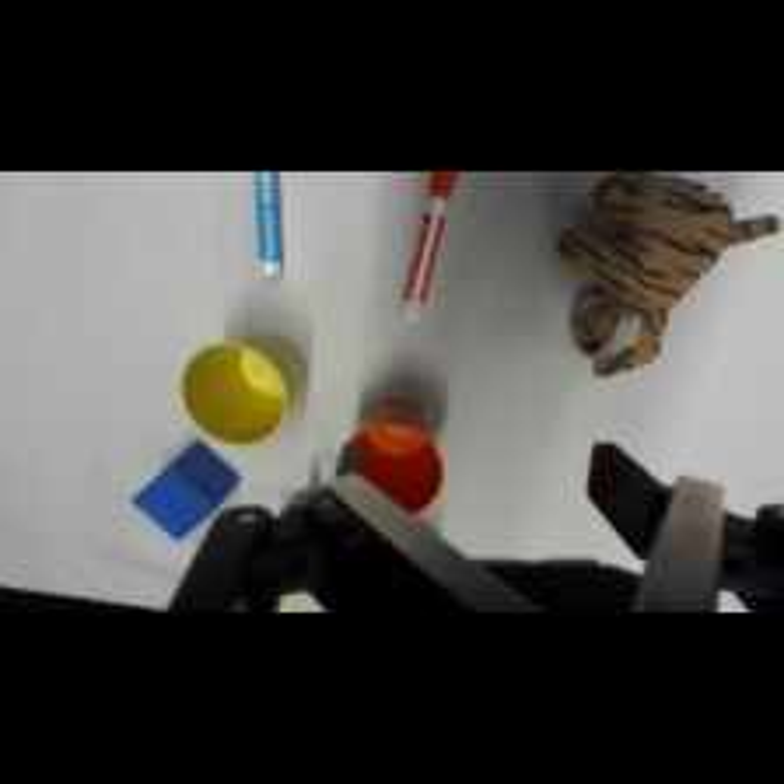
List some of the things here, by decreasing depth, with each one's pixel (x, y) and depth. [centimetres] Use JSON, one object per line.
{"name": "orange cup", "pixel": [404, 463], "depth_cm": 38.1}
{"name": "blue cube", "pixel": [197, 481], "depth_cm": 38.1}
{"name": "yellow cup", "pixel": [236, 393], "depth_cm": 36.7}
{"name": "blue marker", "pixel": [267, 225], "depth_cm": 32.8}
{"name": "red marker", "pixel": [425, 243], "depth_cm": 32.2}
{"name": "tiger plush toy", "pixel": [666, 236], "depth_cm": 26.3}

